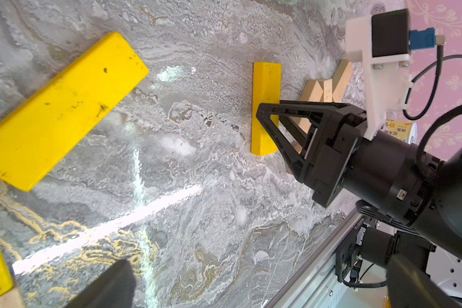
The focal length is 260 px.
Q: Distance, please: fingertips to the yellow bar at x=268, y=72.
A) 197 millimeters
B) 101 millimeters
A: A) 197 millimeters
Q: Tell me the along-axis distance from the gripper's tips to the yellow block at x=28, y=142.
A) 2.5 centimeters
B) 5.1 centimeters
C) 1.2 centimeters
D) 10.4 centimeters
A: B) 5.1 centimeters
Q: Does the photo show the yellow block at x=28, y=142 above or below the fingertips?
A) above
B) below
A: A) above
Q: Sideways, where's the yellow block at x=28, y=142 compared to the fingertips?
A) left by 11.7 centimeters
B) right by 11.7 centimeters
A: A) left by 11.7 centimeters
